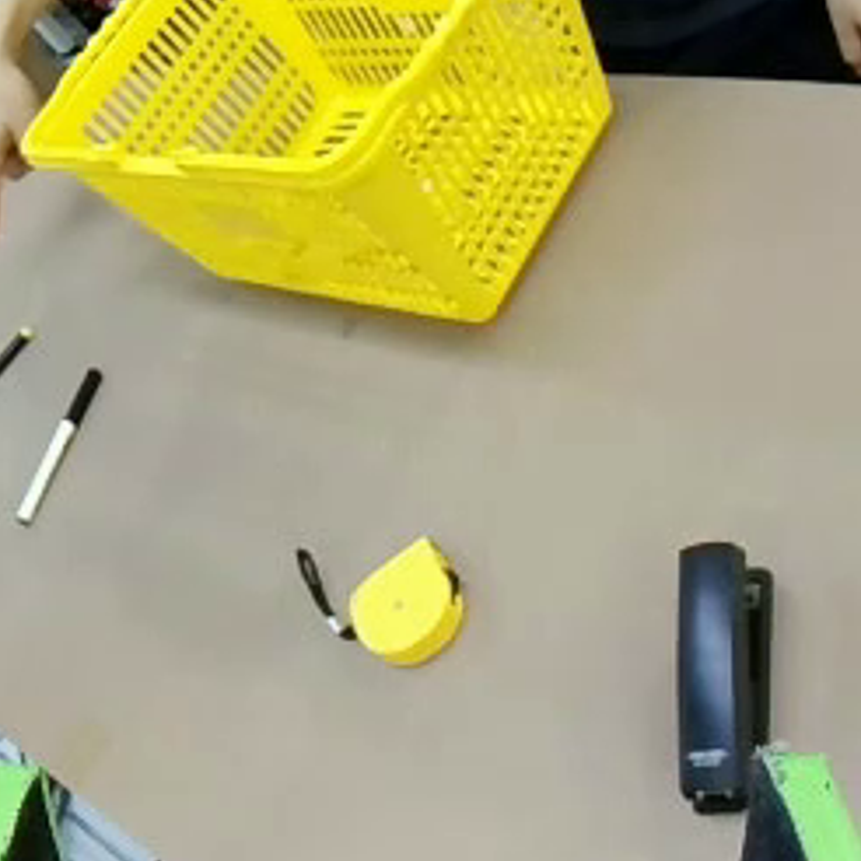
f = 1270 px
Query: First claim: the black cap at (89,393) is not nearer the camera than the black stapler. Second claim: the black stapler is not nearer the camera than the black cap at (89,393). Which is mistaken, the first claim or the second claim?
Result: The second claim.
Query: Suppose the image is rotated 180 degrees. Which of the black stapler or the black cap at (89,393) would end up nearer the bottom edge?
Result: The black cap.
Query: If the column index for the black stapler were accidentally copied from the black cap at (89,393), would it be too large or too small, with columns numbered left to right?
Result: Too small.
Query: Turn this picture through a full turn: is the black stapler then on the left or right of it?
Result: Right.
